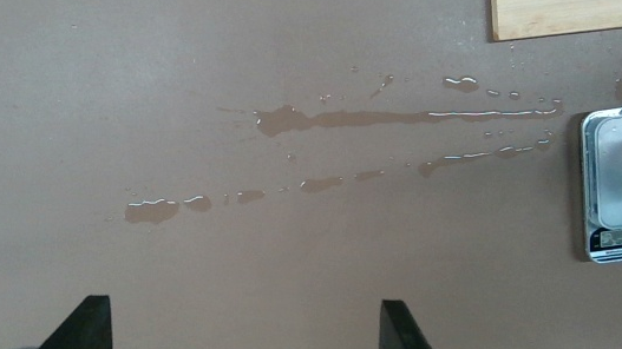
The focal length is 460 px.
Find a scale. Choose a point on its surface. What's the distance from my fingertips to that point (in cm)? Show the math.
Where the fingertips would meet: at (246, 325), depth ≈ 16.4 cm
Scale: at (614, 135), depth ≈ 55.7 cm
Forward = object depth − fingertip depth = 55.7 − 16.4 = 39.3 cm
Right of the fingertips ≈ 42.7 cm
Down from the fingertips ≈ -8.4 cm
Total distance = √(forward² + right² + down²) = √(39.3² + 42.7² + (-8.4)²) = 58.6 cm
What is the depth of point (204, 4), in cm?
57.3
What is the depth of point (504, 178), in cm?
60.5
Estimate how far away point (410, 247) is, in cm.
62.1
